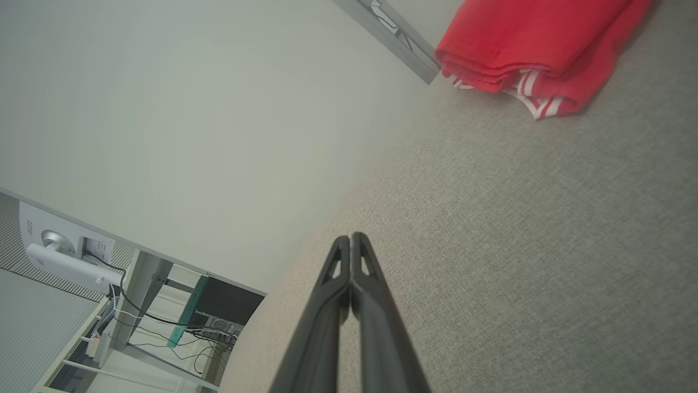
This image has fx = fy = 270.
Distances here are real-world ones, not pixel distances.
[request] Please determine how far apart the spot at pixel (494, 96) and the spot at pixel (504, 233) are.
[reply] 15.0 cm
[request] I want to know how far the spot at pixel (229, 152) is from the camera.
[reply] 76.8 cm
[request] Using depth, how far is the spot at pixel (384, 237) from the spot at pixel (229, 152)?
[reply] 63.8 cm
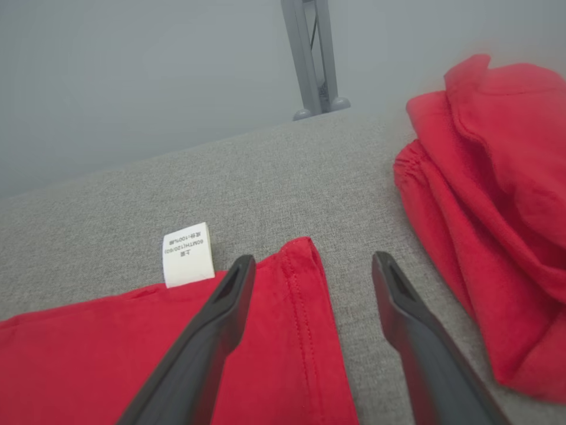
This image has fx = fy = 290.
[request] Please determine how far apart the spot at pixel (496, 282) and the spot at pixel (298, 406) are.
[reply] 9.0 cm
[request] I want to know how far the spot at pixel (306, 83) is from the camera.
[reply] 53.1 cm
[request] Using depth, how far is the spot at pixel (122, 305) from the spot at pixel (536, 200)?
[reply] 19.6 cm
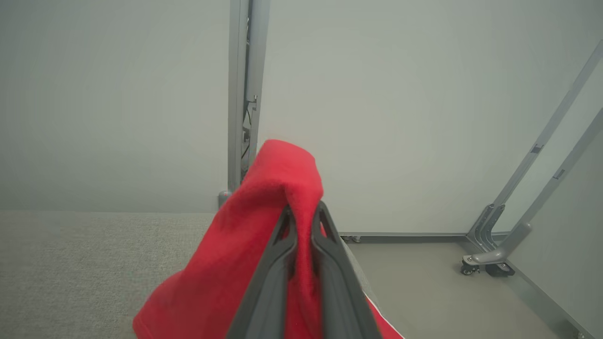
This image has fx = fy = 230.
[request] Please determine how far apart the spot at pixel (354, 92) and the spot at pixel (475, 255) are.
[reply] 78.7 cm
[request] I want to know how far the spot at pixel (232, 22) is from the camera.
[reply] 45.9 cm
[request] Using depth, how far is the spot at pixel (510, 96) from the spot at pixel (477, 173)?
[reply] 24.5 cm
